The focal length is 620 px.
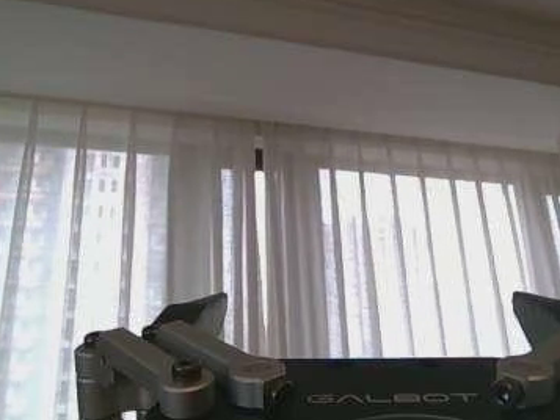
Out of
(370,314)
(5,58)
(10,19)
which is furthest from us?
(370,314)

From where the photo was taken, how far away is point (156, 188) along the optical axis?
8.654ft

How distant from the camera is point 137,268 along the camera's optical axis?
2522 mm

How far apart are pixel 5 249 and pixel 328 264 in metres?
1.30

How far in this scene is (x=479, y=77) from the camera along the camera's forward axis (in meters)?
2.25

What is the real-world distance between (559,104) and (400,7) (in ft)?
2.86

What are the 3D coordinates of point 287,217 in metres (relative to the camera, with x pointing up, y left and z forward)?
(-0.028, -0.041, 2.817)

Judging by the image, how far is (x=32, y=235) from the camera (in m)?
2.44

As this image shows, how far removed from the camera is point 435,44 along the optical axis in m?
2.19

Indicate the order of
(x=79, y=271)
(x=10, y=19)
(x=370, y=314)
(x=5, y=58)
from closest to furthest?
(x=10, y=19)
(x=5, y=58)
(x=79, y=271)
(x=370, y=314)

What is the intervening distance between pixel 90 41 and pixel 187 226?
0.90m

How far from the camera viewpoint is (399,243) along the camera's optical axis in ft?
9.66

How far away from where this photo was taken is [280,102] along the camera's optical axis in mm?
2514

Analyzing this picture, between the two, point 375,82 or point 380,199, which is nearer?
point 375,82

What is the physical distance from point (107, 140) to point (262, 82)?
0.74 m

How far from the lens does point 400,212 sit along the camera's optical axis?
299.7cm

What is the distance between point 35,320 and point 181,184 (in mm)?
759

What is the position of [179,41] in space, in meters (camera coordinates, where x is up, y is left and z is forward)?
(0.550, 0.323, 2.012)

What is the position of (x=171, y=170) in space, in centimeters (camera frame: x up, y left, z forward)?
(17.5, 45.3, 268.2)

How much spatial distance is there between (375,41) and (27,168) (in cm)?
142.9

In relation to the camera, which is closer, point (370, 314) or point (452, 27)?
point (452, 27)

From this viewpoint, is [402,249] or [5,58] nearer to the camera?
[5,58]

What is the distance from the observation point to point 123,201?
2.58 metres
